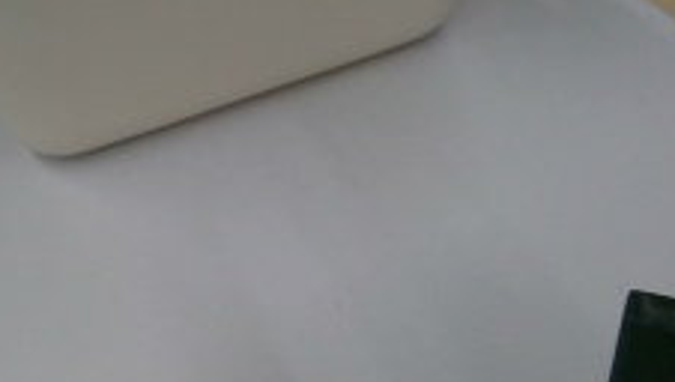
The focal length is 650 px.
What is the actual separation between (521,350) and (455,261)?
0.145 ft

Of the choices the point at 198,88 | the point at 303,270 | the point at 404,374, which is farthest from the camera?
the point at 198,88

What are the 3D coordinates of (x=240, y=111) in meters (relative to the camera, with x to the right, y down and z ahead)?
(-0.050, -0.040, 0.328)

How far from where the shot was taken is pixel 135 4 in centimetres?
25.4

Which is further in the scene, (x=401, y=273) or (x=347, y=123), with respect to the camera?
(x=347, y=123)

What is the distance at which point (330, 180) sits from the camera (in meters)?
0.30

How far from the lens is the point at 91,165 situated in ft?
0.98

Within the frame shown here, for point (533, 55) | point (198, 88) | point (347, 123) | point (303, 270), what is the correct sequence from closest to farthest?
1. point (303, 270)
2. point (198, 88)
3. point (347, 123)
4. point (533, 55)

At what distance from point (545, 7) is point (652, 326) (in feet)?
1.10

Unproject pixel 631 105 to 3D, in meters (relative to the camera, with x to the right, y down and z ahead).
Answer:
(0.135, -0.039, 0.340)

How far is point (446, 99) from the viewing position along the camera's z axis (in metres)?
0.34

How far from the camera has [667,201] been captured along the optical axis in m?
0.30

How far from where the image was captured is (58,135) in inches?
11.09

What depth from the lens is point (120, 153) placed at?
1.004ft

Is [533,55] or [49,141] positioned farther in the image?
[533,55]

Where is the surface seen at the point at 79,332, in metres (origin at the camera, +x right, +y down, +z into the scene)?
(-0.102, 0.056, 0.240)

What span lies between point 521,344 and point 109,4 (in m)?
0.20

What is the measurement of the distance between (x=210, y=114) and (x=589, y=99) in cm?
18.3

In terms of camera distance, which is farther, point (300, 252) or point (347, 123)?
point (347, 123)

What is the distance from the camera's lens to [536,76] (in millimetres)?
353

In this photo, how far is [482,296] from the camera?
0.26 m

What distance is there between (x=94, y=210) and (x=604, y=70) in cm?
26.0

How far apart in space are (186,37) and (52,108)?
0.07 m
